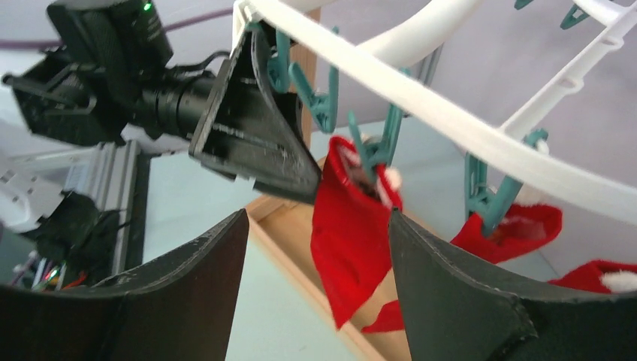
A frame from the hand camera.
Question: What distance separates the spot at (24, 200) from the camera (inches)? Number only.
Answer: 16.5

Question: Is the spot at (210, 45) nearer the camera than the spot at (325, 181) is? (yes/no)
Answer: no

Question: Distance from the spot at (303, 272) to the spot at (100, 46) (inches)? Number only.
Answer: 17.0

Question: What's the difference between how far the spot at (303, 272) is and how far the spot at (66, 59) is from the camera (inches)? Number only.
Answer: 10.9

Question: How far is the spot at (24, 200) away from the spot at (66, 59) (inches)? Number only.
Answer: 10.1

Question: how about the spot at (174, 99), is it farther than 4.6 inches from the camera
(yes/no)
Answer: yes

